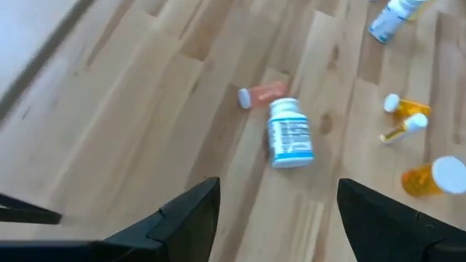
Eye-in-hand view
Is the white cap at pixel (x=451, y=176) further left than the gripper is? No.
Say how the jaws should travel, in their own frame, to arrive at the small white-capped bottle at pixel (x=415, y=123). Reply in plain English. The TCP reaches the small white-capped bottle at pixel (x=415, y=123) after a tool-frame translation of 18.0 centimeters right, 2.8 centimeters down and 21.4 centimeters forward.
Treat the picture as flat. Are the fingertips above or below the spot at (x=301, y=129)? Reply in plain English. The fingertips appear below the spot at (x=301, y=129) in the picture.
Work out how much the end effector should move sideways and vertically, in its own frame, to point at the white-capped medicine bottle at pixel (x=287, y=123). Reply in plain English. It's 2.3 centimeters right and 3.0 centimeters down in the gripper's frame.
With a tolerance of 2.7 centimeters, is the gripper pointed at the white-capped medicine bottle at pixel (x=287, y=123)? No.
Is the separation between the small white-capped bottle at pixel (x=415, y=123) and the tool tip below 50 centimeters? Yes.
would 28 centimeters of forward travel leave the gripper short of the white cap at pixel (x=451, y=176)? No.
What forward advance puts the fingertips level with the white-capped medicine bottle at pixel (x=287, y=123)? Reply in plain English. Roughly 21.7 centimeters ahead of the tips.
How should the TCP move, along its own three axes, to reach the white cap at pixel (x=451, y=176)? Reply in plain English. The fingertips will meet the white cap at pixel (x=451, y=176) after a gripper-frame move of 21.5 centimeters right, 8.4 centimeters down and 18.0 centimeters forward.
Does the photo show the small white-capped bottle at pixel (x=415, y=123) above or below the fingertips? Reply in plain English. The small white-capped bottle at pixel (x=415, y=123) appears above the fingertips in the photo.
